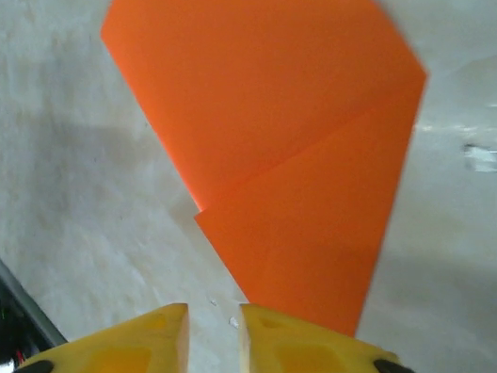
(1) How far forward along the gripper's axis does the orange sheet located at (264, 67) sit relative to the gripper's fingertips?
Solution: 7.3 centimetres.
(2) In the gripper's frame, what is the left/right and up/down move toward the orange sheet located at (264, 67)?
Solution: Go 1.9 centimetres to the right and 5.1 centimetres up.
